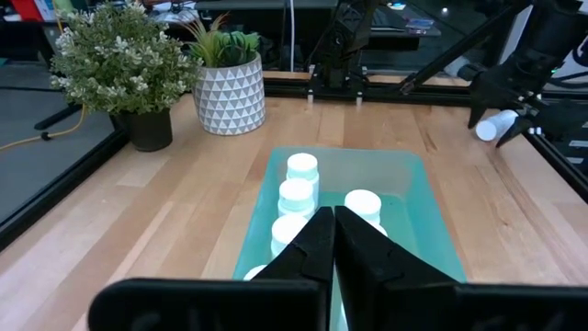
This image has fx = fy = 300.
Input: If the photo were a map with north at the top, would the plant located at x=121, y=65 be north of the bottle located at x=295, y=202? Format: JSON
Output: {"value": "yes"}
Input: Would nudging the plant located at x=121, y=65 leftward in the camera's view give it more room from the bottle located at x=295, y=202? Format: JSON
Output: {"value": "yes"}
Input: If objects are stored in an array ordered by image column, with index 0 at the left, which gets index 0: the plant located at x=121, y=65 or the bottle located at x=295, y=202? Format: JSON
Output: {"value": "the plant"}
